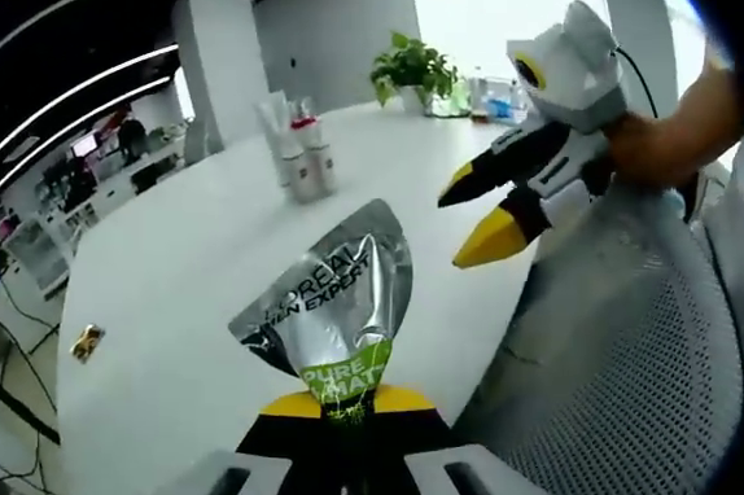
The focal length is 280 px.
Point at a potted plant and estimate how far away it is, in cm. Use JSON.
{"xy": [411, 71], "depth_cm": 91.2}
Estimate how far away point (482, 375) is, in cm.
17.4
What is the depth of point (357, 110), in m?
1.287
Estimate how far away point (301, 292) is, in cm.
9.9
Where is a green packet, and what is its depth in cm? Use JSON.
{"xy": [324, 324], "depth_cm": 9.7}
